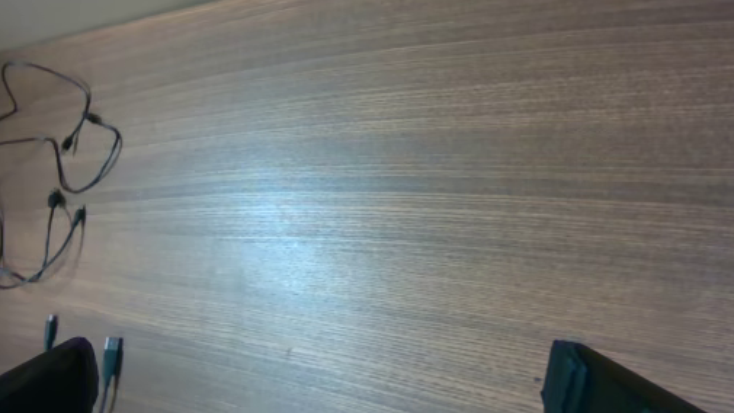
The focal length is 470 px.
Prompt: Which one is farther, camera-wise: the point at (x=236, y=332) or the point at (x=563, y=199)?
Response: the point at (x=236, y=332)

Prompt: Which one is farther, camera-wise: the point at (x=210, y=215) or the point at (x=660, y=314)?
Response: the point at (x=210, y=215)

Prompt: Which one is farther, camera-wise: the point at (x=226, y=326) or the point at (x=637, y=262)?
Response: the point at (x=226, y=326)

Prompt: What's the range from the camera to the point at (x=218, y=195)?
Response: 47.4 centimetres

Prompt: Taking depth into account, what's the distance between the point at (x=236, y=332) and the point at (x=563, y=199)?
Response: 30.0 centimetres

